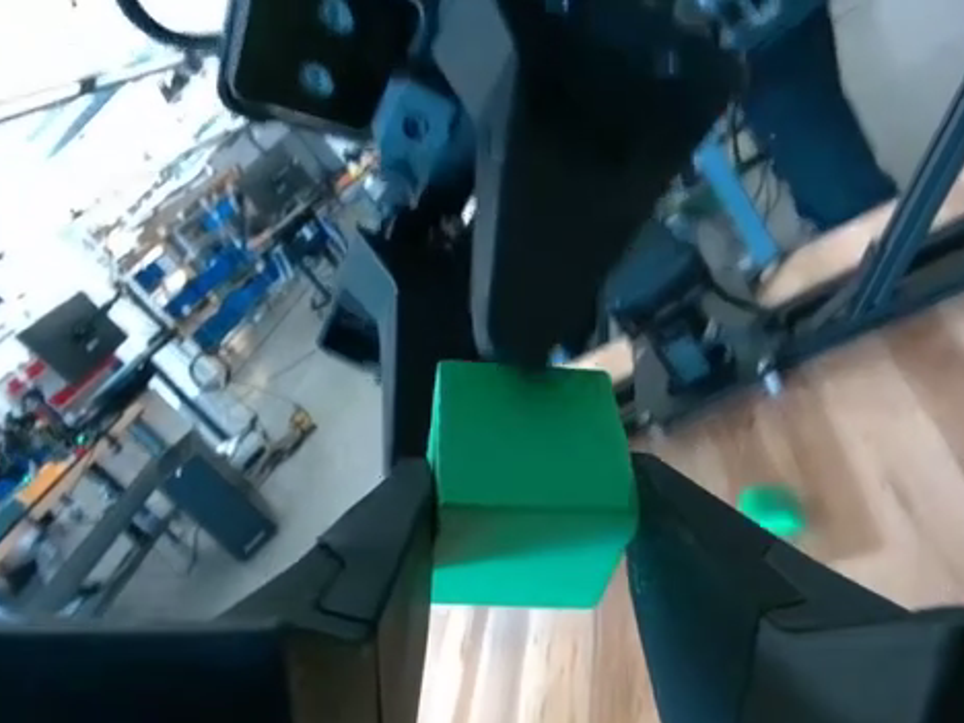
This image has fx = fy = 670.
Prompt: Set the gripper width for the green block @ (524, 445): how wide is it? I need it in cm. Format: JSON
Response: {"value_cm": 2.8}

